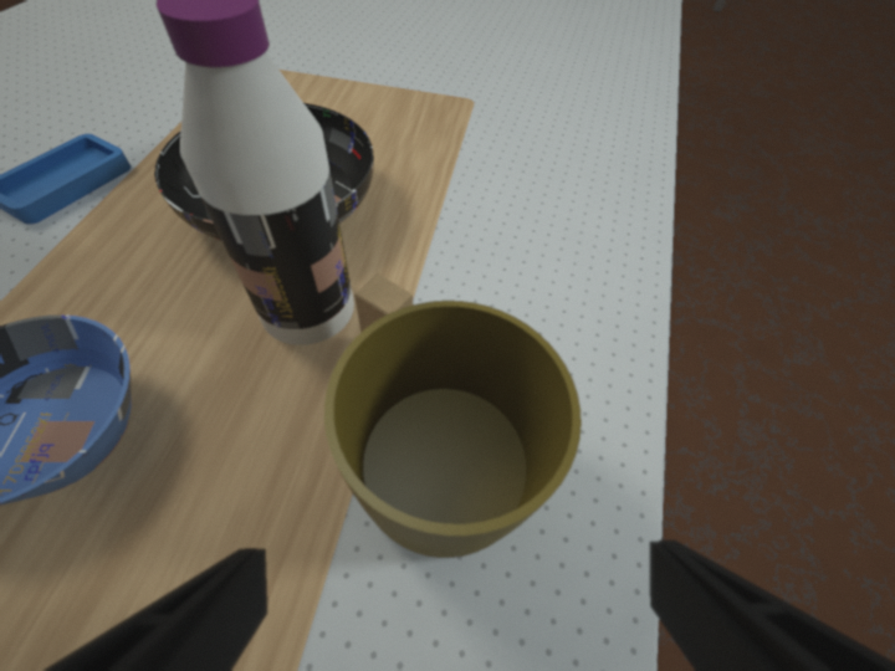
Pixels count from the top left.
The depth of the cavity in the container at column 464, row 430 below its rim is 65 millimetres.
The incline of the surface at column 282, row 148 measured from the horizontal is 65°.
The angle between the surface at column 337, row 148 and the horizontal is 46°.
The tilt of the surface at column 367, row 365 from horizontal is 88°.
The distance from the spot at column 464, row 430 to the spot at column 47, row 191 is 311 millimetres.
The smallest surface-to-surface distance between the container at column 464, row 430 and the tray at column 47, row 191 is 266 millimetres.
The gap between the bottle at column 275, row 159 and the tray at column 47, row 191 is 165 millimetres.
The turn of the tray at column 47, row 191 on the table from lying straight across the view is 59°.
